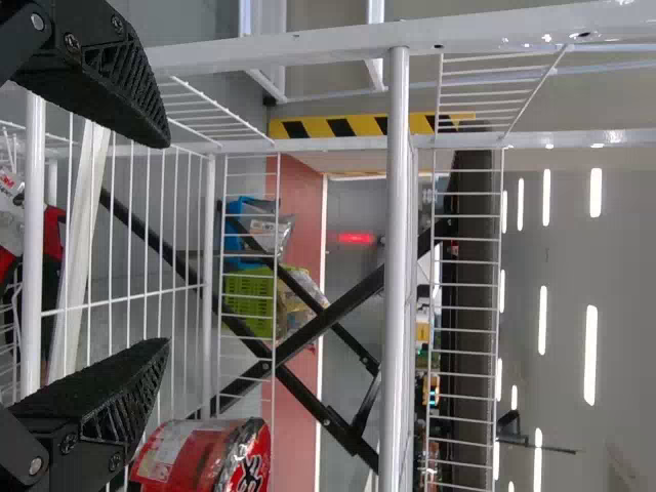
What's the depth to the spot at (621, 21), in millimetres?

203 mm

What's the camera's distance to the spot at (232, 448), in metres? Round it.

0.39 m

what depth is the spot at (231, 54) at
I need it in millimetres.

253 mm

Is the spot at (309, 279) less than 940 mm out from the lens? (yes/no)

no

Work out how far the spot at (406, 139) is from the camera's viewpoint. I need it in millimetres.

235 mm

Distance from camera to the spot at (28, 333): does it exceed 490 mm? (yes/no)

no

